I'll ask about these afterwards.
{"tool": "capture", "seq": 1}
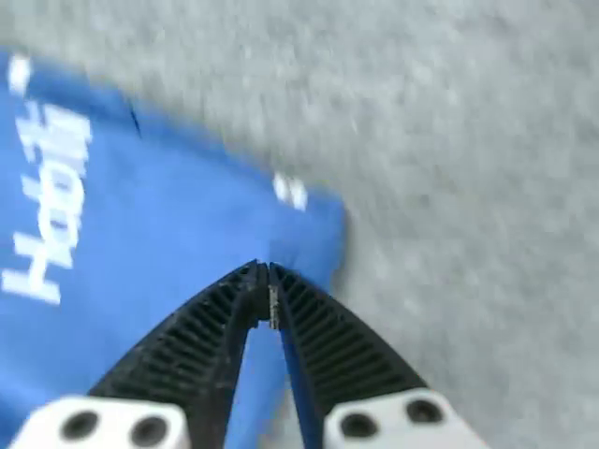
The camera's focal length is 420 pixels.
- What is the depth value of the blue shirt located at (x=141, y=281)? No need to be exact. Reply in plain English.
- In this image, the depth of the blue shirt located at (x=141, y=281) is roughly 167 mm.
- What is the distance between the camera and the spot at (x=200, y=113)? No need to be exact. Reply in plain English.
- In this image, the depth of the spot at (x=200, y=113) is roughly 152 mm.
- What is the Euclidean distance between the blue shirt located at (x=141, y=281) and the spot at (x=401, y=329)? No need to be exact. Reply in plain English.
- The straight-line distance between the blue shirt located at (x=141, y=281) and the spot at (x=401, y=329) is 108 mm.
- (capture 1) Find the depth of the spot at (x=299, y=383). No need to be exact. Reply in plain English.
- The z-distance from the camera to the spot at (x=299, y=383) is 95 mm.
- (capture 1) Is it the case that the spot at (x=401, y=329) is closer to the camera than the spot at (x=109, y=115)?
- No.
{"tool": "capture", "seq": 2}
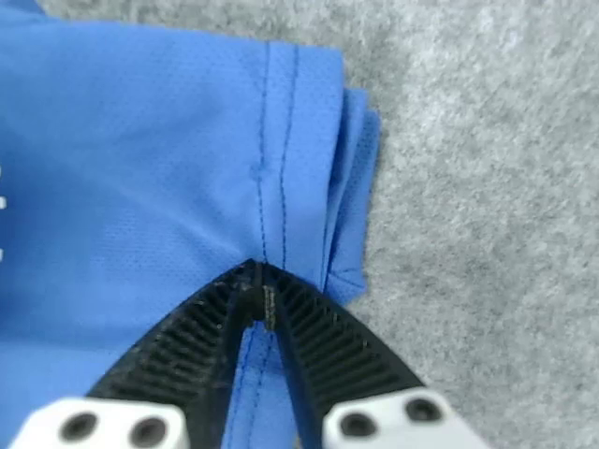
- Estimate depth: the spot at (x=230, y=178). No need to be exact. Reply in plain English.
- From the viewpoint of this photo, the spot at (x=230, y=178) is 116 mm away.
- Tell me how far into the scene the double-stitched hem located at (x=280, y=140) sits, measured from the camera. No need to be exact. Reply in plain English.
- The double-stitched hem located at (x=280, y=140) has a depth from the camera of 110 mm.
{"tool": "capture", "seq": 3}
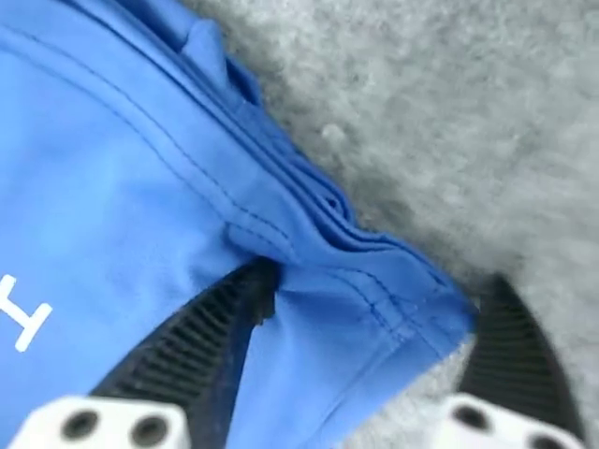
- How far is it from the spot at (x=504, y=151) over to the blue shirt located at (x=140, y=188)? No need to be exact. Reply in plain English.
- A straight line from the spot at (x=504, y=151) to the blue shirt located at (x=140, y=188) would be 98 mm long.
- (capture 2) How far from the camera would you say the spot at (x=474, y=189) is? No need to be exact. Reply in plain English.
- The range from the camera to the spot at (x=474, y=189) is 119 mm.
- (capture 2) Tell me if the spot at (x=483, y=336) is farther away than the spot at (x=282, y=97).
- Yes.
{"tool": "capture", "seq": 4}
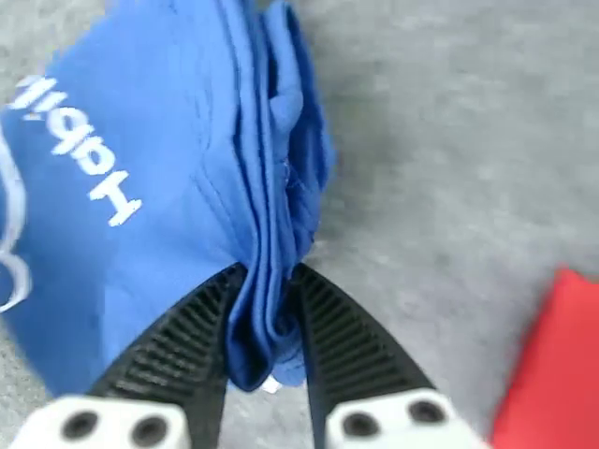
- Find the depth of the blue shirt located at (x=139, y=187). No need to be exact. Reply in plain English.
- From the lens, the blue shirt located at (x=139, y=187) is about 182 mm away.
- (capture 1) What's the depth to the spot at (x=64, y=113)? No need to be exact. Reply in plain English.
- The depth at the spot at (x=64, y=113) is 148 mm.
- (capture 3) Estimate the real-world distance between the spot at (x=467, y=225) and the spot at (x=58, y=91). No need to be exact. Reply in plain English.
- Taking depth into account, the spot at (x=467, y=225) and the spot at (x=58, y=91) are 117 mm apart.
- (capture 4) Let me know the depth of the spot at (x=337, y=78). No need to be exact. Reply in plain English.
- The depth of the spot at (x=337, y=78) is 175 mm.
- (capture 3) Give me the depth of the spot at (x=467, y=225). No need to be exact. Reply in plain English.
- The depth of the spot at (x=467, y=225) is 113 mm.
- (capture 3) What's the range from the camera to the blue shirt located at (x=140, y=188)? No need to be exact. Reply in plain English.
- The z-distance from the camera to the blue shirt located at (x=140, y=188) is 123 mm.
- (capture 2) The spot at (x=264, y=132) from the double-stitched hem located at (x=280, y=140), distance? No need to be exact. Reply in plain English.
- A string stretched from the spot at (x=264, y=132) to the double-stitched hem located at (x=280, y=140) would measure 5 mm.
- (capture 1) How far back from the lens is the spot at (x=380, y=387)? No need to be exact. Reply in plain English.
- The estimated depth of the spot at (x=380, y=387) from the camera is 85 mm.
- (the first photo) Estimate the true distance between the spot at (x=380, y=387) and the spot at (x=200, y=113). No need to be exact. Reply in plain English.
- The distance from the spot at (x=380, y=387) to the spot at (x=200, y=113) is 110 mm.
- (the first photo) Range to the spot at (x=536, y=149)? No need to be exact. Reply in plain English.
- The distance from the camera to the spot at (x=536, y=149) is 160 mm.
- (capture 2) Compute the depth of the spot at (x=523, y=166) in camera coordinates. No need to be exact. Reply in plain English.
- In camera coordinates, the spot at (x=523, y=166) has a depth of 117 mm.
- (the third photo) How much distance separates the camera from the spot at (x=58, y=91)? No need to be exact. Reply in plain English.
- From where the picture was taken, the spot at (x=58, y=91) is about 117 mm away.
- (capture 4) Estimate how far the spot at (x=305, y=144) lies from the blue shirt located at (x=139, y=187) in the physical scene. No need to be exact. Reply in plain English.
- In the real scene, the blue shirt located at (x=139, y=187) and the spot at (x=305, y=144) are separated by 84 mm, point to point.
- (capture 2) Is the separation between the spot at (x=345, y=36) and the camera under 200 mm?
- Yes.
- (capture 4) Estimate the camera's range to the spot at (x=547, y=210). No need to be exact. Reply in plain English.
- The spot at (x=547, y=210) is at a depth of 173 mm.
